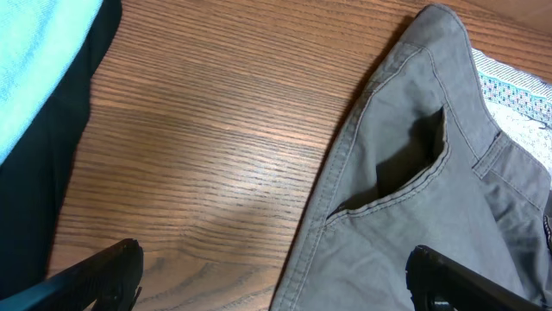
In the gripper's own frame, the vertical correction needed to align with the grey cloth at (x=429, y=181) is 41mm down.
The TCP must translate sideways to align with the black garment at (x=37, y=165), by 132mm to the left.
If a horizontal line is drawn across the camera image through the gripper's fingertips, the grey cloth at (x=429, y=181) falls above it.
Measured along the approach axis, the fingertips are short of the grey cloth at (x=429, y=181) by 116mm.
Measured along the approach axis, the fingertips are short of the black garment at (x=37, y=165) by 64mm.
